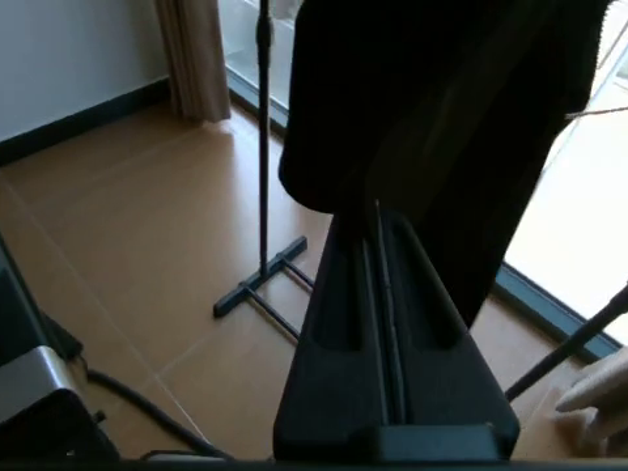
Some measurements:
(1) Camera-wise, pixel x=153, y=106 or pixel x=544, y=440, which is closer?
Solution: pixel x=544, y=440
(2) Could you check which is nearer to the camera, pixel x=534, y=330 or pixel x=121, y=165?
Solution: pixel x=534, y=330
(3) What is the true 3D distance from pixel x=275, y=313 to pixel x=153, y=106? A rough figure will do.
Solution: 1.2 metres
